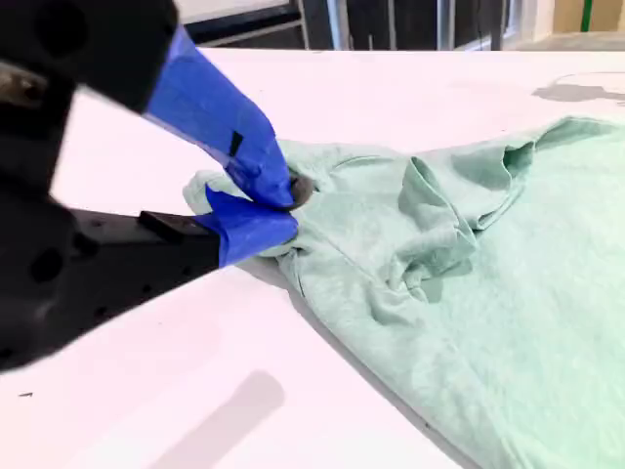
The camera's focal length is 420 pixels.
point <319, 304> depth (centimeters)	14.1
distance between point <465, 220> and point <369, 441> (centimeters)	9.3
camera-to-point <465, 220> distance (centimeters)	16.3
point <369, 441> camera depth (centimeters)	10.6
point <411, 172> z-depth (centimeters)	18.2
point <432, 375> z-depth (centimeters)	11.1
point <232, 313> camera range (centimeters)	16.0
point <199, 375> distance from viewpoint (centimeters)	13.5
